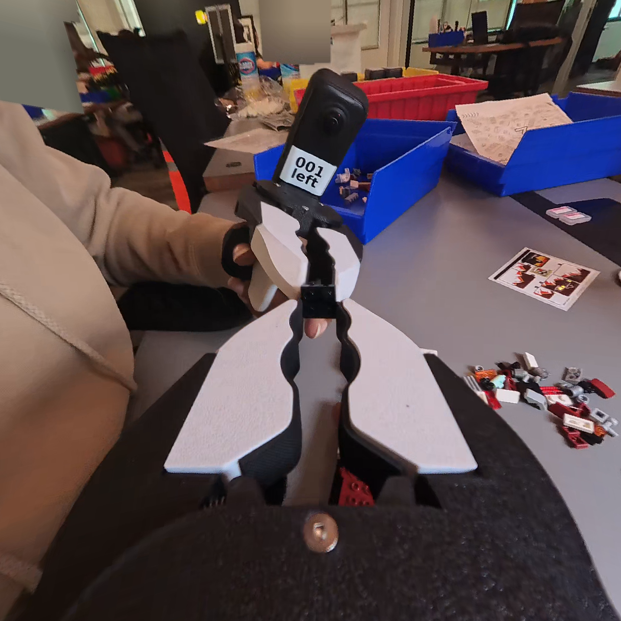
Checking: how far is pixel (596, 353) from my camera right now? Tell me briefly.
=> Pixel (596, 353) sits about 255 mm away.
If you stretched a string from pixel (210, 3) straight to pixel (34, 437), how long would it be? Tell me briefly.
=> It's about 6512 mm.
How far back from the lens is pixel (34, 437)? Tell me briefly.
=> Around 184 mm.
Pixel (127, 317) is it farther from camera than pixel (210, 3)?
=> No.
distance camera pixel (480, 300)
Tell me briefly.
=> I'd estimate 322 mm.
Distance of pixel (35, 314) relative to pixel (127, 317)? Tell me briefly.
=> It comes to 151 mm.
I'd like the distance from the camera to pixel (26, 455). Tell me briefly.
=> 177 mm, roughly.
